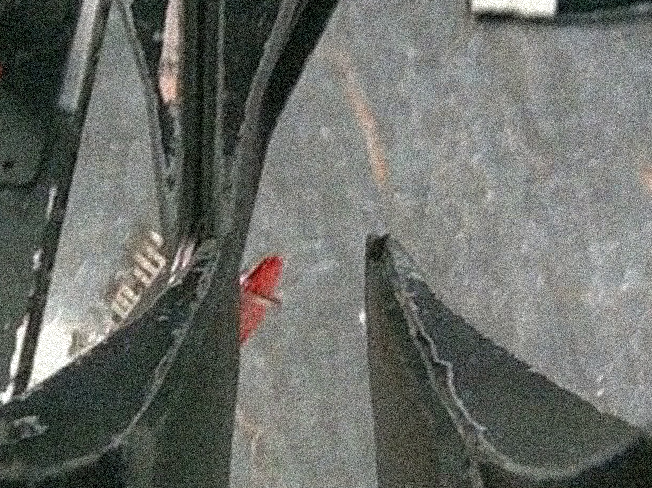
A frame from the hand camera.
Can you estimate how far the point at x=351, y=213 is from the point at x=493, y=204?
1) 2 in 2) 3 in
2
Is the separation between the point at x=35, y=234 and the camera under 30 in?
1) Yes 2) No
1
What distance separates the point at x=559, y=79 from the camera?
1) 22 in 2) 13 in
1
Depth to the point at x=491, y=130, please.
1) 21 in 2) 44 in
1
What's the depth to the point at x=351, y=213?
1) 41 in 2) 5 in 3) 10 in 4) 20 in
4
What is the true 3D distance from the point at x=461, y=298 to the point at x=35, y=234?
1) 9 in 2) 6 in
1
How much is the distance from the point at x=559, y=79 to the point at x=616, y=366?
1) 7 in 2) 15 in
1
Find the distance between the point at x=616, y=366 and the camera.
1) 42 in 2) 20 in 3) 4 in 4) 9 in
2
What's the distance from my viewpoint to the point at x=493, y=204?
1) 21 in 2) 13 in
1
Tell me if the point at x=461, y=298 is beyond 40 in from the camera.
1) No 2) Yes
1
